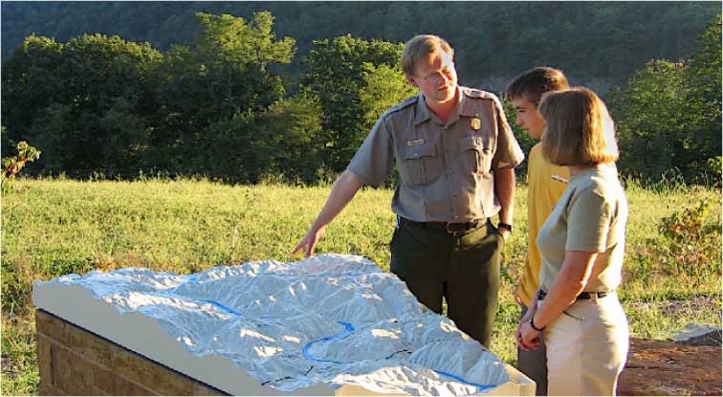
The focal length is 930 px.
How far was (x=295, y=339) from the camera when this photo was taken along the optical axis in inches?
104

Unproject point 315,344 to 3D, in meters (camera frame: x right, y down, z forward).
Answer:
(-0.13, 0.41, 2.61)

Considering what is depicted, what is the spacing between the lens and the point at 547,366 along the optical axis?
2506 mm

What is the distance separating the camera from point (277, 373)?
2.34m

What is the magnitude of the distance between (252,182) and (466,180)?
19601mm

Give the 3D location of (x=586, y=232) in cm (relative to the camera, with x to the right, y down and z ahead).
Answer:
(54, 8, 221)

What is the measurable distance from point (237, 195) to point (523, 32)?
24.9 metres

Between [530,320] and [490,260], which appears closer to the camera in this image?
[530,320]

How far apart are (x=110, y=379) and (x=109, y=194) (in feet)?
26.1

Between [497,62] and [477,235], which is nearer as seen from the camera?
[477,235]

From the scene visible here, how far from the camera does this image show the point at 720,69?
918 inches

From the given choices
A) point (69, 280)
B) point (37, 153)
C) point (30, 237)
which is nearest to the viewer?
point (69, 280)

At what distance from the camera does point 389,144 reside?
3414 mm

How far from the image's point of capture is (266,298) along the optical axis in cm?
296

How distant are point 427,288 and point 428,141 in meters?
0.53

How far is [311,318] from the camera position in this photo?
2766 mm

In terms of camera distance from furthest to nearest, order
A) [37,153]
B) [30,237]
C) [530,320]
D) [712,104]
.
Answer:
[712,104]
[37,153]
[30,237]
[530,320]

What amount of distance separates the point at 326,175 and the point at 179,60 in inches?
360

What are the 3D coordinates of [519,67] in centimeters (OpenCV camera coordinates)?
(584, -484, 3416)

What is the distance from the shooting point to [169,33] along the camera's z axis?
30812 millimetres

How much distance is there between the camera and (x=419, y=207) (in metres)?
3.31

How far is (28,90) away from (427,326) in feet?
78.9
